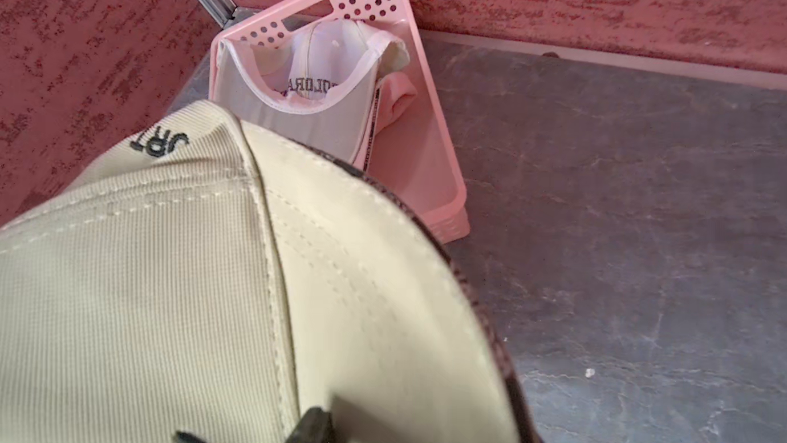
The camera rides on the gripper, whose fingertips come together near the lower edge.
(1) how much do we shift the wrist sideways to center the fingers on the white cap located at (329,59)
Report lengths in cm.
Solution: left: 9.8 cm
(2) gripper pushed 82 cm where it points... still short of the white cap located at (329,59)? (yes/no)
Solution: no
